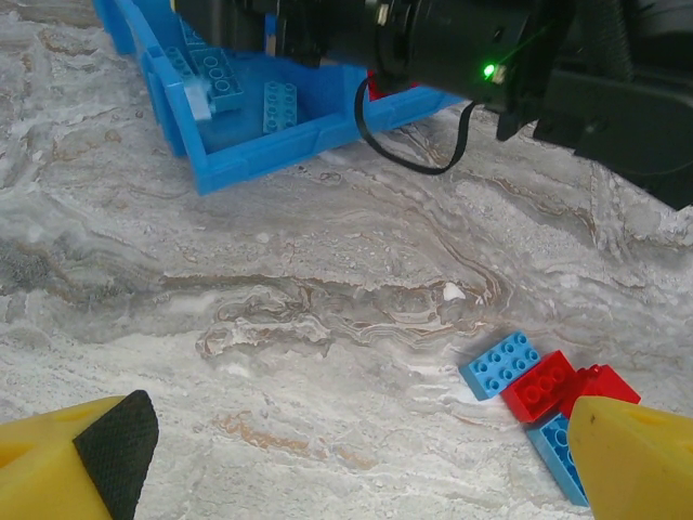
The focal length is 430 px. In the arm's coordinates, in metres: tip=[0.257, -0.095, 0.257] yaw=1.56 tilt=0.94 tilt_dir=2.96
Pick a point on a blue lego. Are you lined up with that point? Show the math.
Blue lego: at (279, 96)
Spot straight below the gripper: (283, 460)
Offset right in the picture ≈ -0.031 m
Offset up in the picture ≈ 0.322 m
Picture right, in the arm's axes = (cos(yaw), sin(yaw)) = (cos(1.56), sin(1.56)) = (0.011, 1.000)
Picture up, in the arm's axes = (-sin(yaw), cos(yaw)) = (-1.000, 0.011)
Move = offset right · picture right + offset up · picture up = -0.031 · (0.011, 1.000) + 0.322 · (-1.000, 0.011) = (-0.322, -0.027) m
Target = tip + move = (0.257, -0.095) + (-0.322, -0.027) = (-0.065, -0.122) m
Distance to move = √((-0.322)² + (-0.027)²) = 0.323 m
Lined up (within 0.02 m)? 0.323 ≥ 0.02, so no
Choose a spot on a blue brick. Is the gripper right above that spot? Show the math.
Blue brick: at (494, 371)
Spot straight below the gripper: (283, 460)
Offset right in the picture ≈ 0.166 m
Offset up in the picture ≈ 0.069 m
Picture right, in the arm's axes = (cos(yaw), sin(yaw)) = (cos(1.56), sin(1.56)) = (0.011, 1.000)
Picture up, in the arm's axes = (-sin(yaw), cos(yaw)) = (-1.000, 0.011)
Move = offset right · picture right + offset up · picture up = 0.166 · (0.011, 1.000) + 0.069 · (-1.000, 0.011) = (-0.067, 0.167) m
Target = tip + move = (0.257, -0.095) + (-0.067, 0.167) = (0.190, 0.072) m
Distance to move = √((-0.067)² + 0.167²) = 0.180 m
Lined up (within 0.02 m)? 0.180 ≥ 0.02, so no
